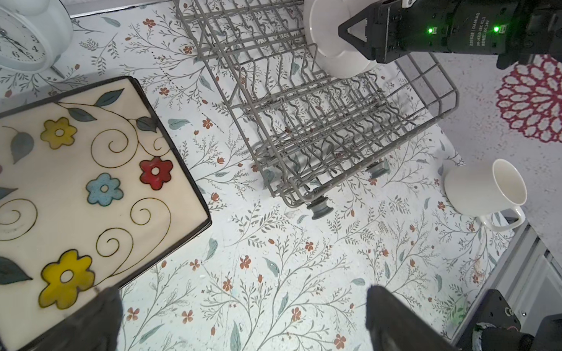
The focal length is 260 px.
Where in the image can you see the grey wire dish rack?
[299, 118]

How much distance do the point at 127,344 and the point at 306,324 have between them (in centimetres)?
34.3

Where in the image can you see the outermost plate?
(335,27)

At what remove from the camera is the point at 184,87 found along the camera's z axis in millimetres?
389

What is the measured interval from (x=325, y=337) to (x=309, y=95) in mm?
370

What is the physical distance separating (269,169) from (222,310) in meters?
0.196

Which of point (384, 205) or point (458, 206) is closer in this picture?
point (384, 205)

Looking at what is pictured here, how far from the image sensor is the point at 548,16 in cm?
23.7

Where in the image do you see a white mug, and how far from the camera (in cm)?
(486,190), 51.5 cm

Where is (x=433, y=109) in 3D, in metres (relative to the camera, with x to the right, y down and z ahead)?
(0.362, -0.154, 0.665)

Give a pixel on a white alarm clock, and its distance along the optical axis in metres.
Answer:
(2,27), 0.237 metres

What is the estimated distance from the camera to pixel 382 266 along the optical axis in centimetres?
45.8

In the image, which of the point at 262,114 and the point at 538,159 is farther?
the point at 538,159

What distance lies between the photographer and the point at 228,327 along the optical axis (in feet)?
1.066

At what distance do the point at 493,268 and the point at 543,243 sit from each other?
0.632 ft

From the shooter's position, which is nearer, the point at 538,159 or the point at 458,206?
the point at 458,206

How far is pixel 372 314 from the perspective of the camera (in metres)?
0.097

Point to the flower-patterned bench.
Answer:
(280, 265)

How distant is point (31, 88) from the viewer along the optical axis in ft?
0.960

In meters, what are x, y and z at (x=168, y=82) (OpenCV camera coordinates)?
(-0.181, -0.139, 0.379)

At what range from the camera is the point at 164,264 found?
1.023ft

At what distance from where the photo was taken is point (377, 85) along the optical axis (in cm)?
58.7

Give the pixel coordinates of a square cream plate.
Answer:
(61, 197)
